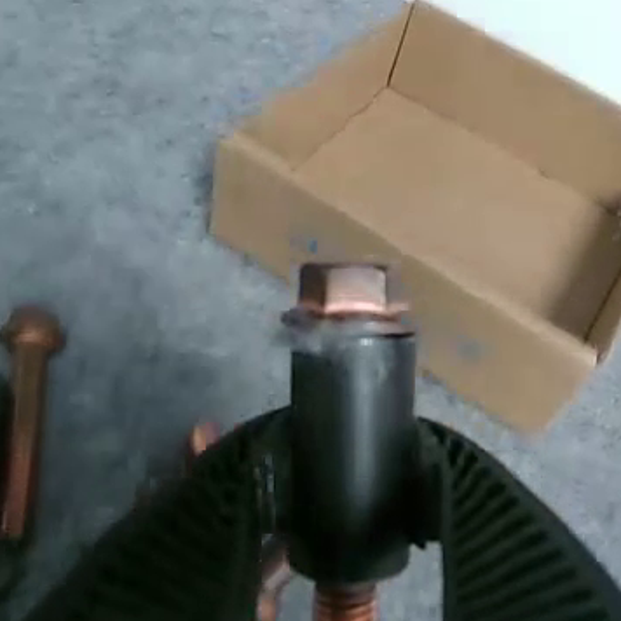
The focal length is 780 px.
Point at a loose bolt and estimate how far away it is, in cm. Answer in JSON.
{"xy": [25, 405], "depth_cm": 24.1}
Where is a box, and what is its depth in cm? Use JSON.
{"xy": [461, 213], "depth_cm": 36.7}
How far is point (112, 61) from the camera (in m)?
0.375
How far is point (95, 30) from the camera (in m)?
0.387
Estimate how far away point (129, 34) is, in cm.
39.2
